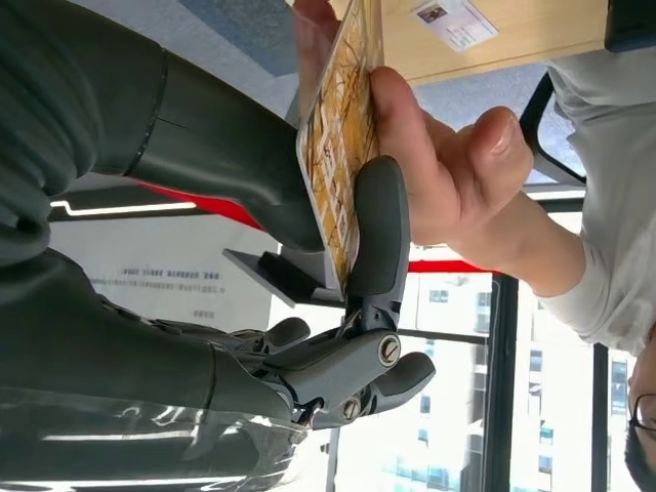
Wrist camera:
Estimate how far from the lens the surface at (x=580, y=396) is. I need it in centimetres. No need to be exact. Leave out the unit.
300

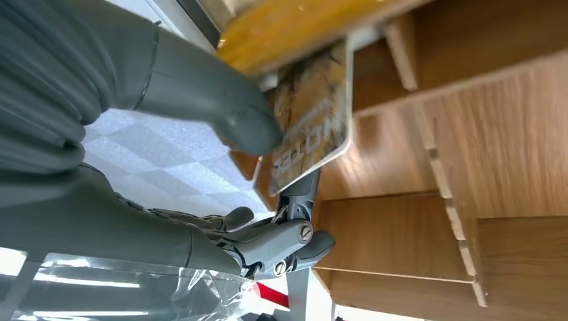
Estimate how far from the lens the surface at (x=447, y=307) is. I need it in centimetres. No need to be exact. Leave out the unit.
18

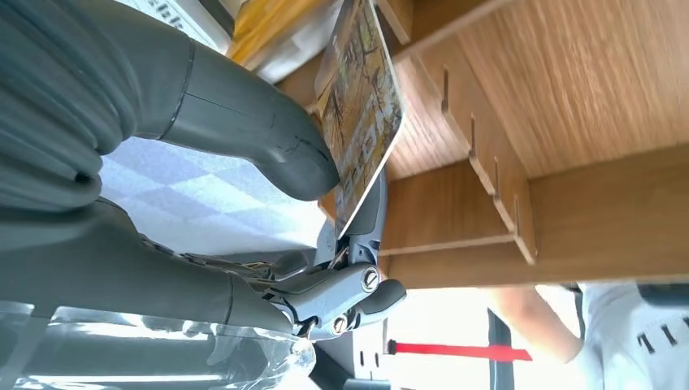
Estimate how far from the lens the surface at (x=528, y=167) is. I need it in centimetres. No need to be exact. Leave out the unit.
20

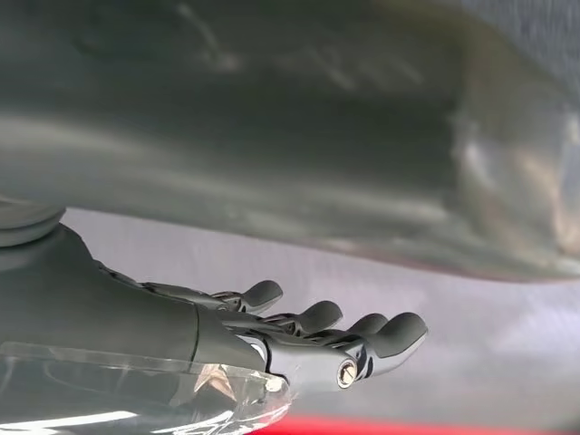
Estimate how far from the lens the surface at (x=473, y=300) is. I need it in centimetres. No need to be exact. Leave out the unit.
166

